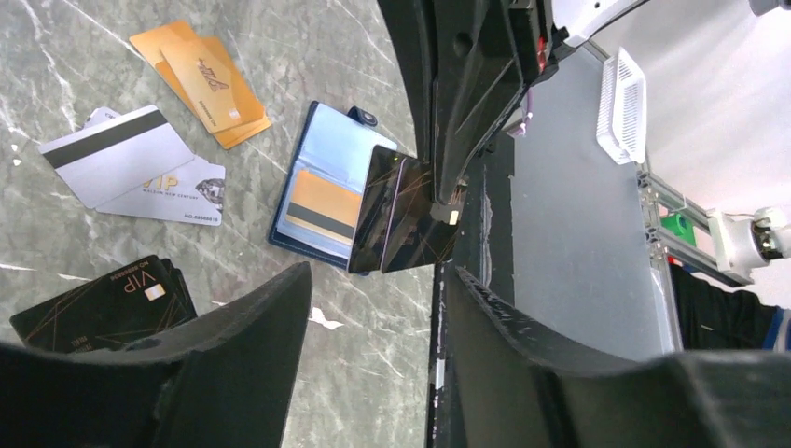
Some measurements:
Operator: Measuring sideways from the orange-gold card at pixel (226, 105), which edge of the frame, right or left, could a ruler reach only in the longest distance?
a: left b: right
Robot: b
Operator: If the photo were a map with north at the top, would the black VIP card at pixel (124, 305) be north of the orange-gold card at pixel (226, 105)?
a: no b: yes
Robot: a
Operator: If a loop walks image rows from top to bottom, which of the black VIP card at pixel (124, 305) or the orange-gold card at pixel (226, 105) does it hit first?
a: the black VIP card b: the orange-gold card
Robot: b
